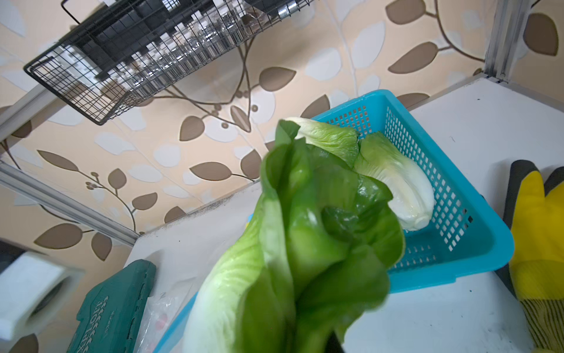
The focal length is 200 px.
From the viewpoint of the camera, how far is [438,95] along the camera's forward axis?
1.655 feet

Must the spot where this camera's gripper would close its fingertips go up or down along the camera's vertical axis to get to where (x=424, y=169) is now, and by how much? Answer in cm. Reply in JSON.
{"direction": "up", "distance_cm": 5.5}

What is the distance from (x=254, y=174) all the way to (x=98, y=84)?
0.40 metres

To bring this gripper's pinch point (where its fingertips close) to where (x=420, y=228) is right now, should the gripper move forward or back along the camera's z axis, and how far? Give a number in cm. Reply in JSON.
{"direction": "forward", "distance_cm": 19.1}

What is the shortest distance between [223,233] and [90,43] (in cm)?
43.1

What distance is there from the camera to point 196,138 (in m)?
0.53

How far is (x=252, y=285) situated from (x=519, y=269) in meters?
0.32

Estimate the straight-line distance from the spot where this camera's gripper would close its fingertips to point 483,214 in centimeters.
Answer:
22.5

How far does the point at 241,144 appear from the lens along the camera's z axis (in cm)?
55.7

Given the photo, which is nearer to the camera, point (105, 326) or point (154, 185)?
point (105, 326)

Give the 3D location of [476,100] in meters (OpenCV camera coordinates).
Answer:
(0.413, -0.147, 0.428)

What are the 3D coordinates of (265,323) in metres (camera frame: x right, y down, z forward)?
(-0.007, 0.045, 0.064)

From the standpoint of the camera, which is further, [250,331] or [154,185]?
[154,185]

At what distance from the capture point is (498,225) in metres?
0.19

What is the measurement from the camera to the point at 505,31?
413mm

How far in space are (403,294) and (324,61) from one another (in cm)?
43.8

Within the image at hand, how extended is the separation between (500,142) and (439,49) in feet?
0.80

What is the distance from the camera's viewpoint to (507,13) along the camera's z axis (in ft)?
1.30

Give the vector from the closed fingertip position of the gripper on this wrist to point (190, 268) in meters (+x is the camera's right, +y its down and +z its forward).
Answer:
(-0.252, 0.182, 0.419)

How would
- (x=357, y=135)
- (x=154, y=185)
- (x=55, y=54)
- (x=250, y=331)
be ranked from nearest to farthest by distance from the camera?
(x=250, y=331)
(x=55, y=54)
(x=357, y=135)
(x=154, y=185)

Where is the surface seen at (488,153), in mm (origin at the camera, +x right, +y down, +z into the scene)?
(357, -32, 348)

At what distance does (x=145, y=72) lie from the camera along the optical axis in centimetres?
27.5

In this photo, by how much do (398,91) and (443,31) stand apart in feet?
0.44

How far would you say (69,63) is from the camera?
0.26m

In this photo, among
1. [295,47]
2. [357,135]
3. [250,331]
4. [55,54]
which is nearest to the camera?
[250,331]

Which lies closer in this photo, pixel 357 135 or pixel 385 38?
pixel 357 135

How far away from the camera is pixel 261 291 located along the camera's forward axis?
6.6 centimetres
